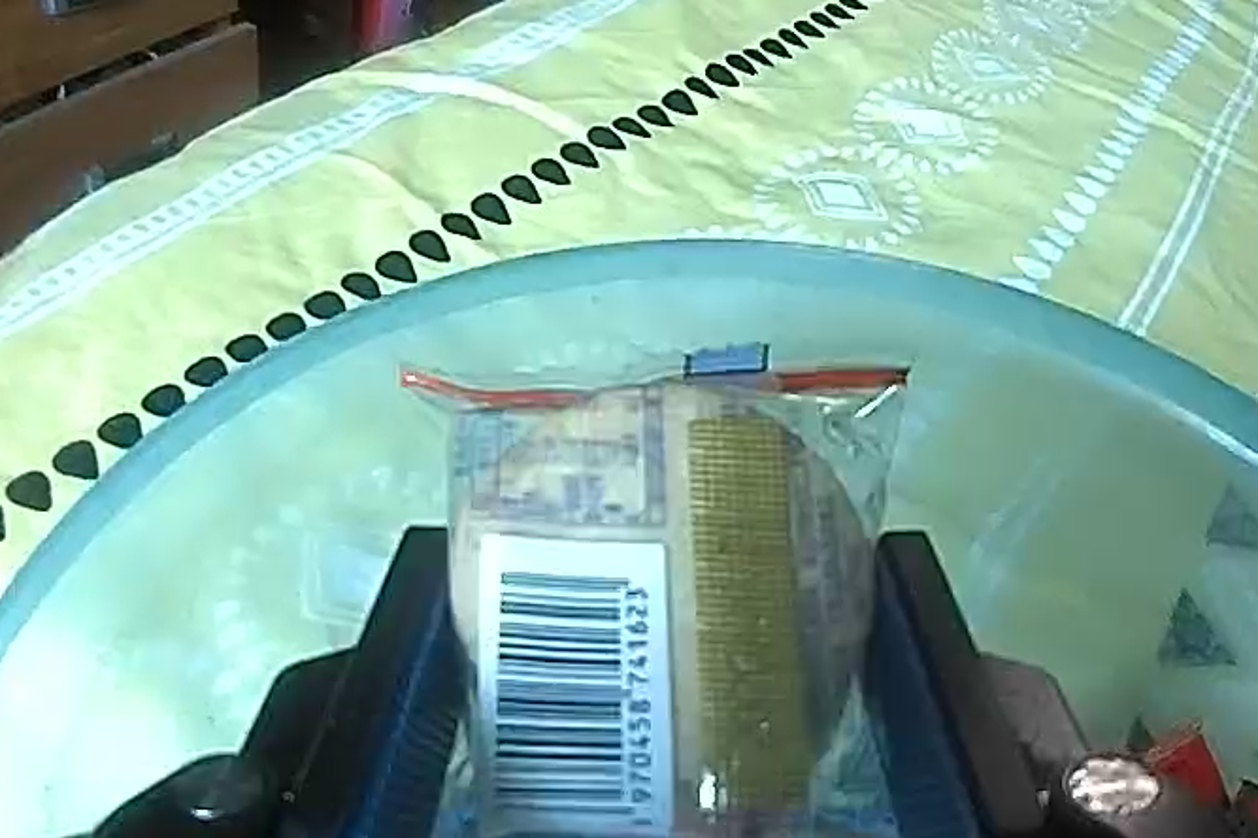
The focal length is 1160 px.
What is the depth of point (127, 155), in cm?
104.7
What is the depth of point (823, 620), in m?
0.10
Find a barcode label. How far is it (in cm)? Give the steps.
Position in the image: (576, 693)
Edges: (478, 685), (670, 681)
Size in pixels = √((670 − 478)² + (685 − 681)²) = 192 px
Real size ≈ 1.7 cm
Depth = focal length × real size ÷ size in pixels = 1160 × 1.7 ÷ 192 = 10.3 cm
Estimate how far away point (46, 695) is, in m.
0.16
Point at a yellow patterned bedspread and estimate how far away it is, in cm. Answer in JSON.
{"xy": [1038, 55], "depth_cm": 66.0}
